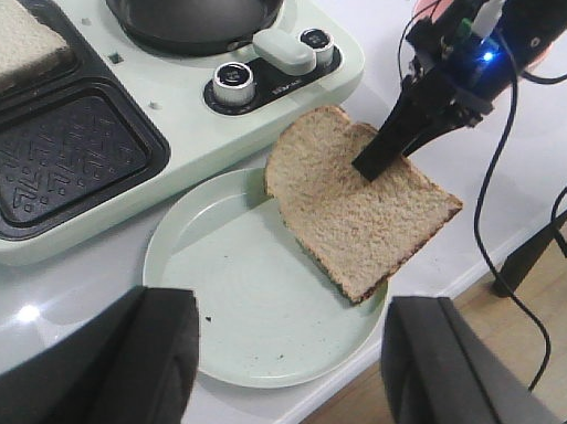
Verify: the surface at (x=443, y=370) has smaller depth from the camera than the surface at (x=61, y=268). Answer yes or no.
Yes
Report the depth value at the surface at (x=219, y=124). Roughly is fine.
0.44 m
Find the depth of the surface at (x=154, y=96). Roughly is fine.
0.45 m
Please compare the surface at (x=88, y=221) and the surface at (x=533, y=277) and say which is nearer to the camera.
The surface at (x=88, y=221)
How far away from the viewer does the surface at (x=552, y=124) sit? Roughly is fine.
0.53 m
